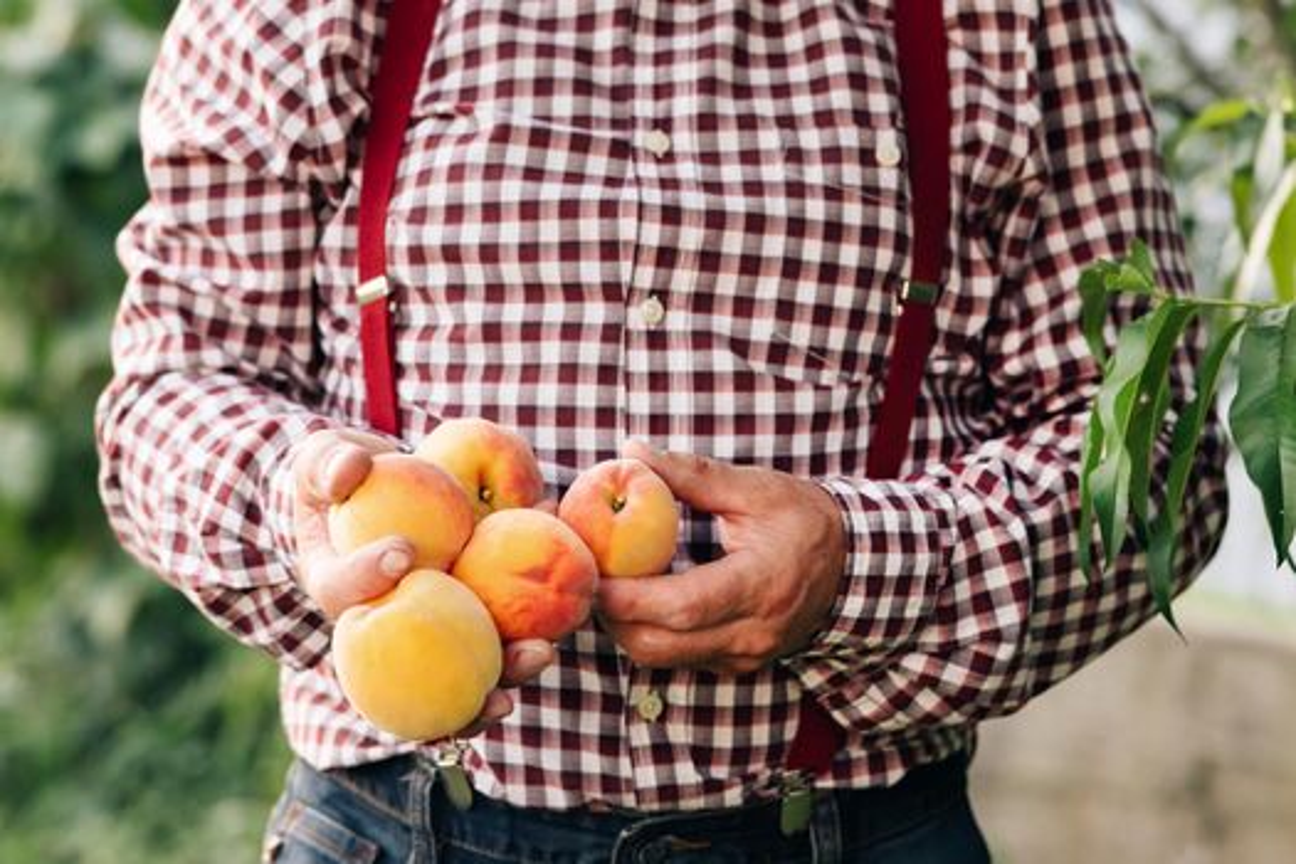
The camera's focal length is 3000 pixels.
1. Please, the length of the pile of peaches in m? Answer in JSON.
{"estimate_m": 0.17}
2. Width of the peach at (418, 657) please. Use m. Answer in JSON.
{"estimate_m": 0.08}
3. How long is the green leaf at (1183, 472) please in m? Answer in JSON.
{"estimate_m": 0.15}
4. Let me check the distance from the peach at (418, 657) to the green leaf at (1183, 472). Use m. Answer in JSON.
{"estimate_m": 0.39}
